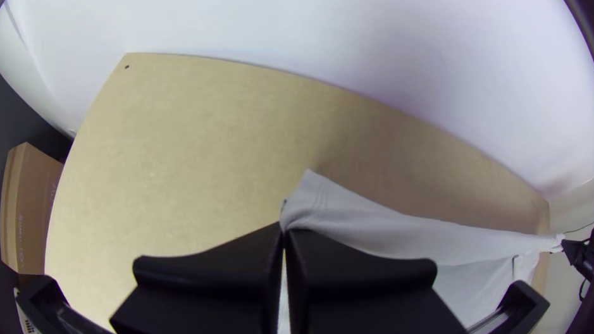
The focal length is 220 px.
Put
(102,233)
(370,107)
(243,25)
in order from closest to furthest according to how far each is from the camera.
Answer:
(102,233)
(243,25)
(370,107)

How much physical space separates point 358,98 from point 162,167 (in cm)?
22.4

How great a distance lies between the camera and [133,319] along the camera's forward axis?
0.97 inches

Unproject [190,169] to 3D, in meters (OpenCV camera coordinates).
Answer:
(-0.095, 0.002, 0.179)

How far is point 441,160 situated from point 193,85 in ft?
1.038

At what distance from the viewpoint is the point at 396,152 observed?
0.230m

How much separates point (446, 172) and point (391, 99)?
4.80 inches

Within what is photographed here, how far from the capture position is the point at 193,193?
0.174m

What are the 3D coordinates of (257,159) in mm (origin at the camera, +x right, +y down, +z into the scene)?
(-36, -7, 195)

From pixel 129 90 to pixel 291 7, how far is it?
0.202 metres

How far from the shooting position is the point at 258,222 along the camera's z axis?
0.582 feet

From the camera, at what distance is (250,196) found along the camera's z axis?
0.183 metres

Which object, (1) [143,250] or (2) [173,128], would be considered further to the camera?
(2) [173,128]

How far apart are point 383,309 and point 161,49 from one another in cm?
31.4

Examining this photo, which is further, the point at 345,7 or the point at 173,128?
the point at 173,128

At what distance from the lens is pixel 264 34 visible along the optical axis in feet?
0.640

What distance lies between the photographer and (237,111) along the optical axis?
20.7cm

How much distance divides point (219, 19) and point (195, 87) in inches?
3.11

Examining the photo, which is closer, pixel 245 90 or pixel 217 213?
pixel 217 213

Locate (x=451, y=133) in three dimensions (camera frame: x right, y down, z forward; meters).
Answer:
(0.247, -0.053, 0.283)

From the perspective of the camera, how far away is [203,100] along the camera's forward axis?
0.204m

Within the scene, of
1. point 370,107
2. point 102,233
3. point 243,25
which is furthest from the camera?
point 370,107

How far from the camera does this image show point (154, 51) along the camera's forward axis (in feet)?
0.697
